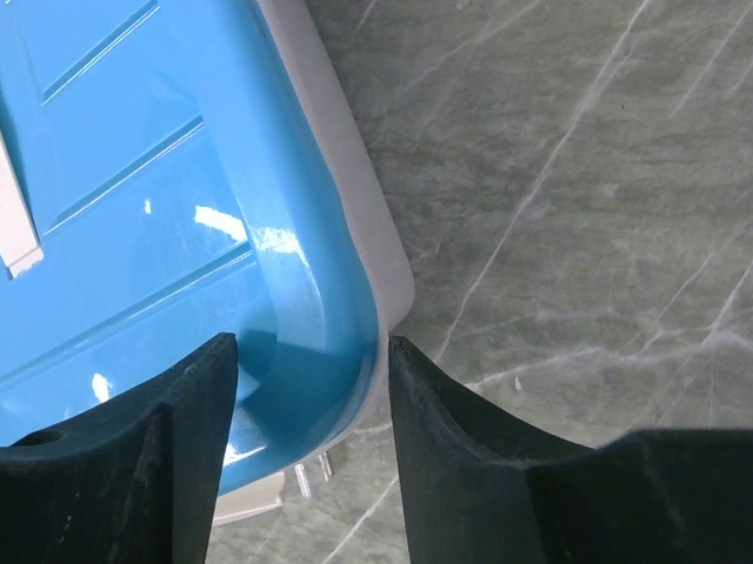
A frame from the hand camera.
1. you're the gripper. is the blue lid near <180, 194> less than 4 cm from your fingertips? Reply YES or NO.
NO
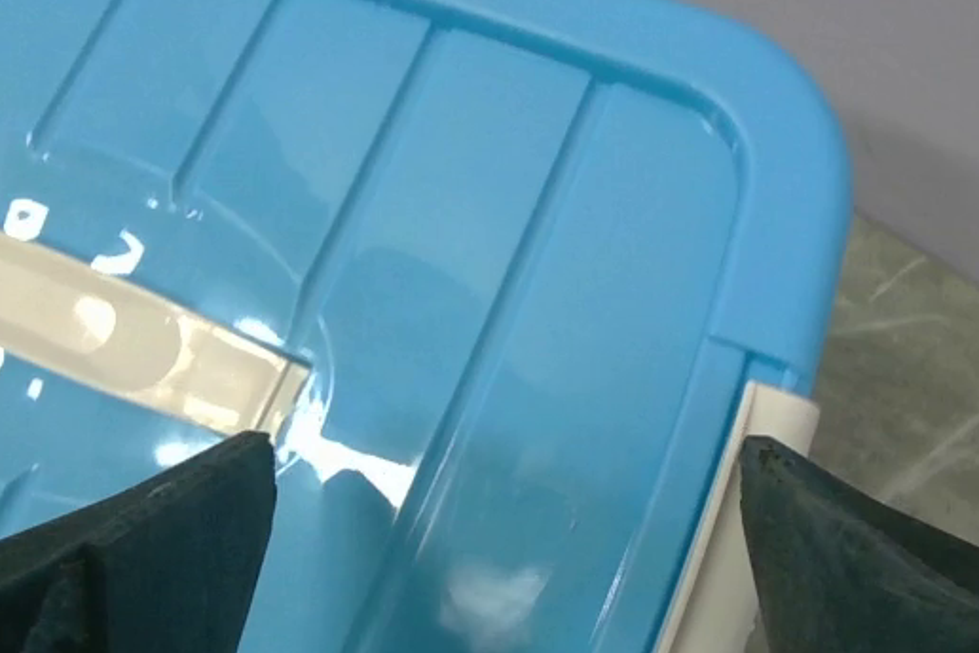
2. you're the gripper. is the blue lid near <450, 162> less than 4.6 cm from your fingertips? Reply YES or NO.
NO
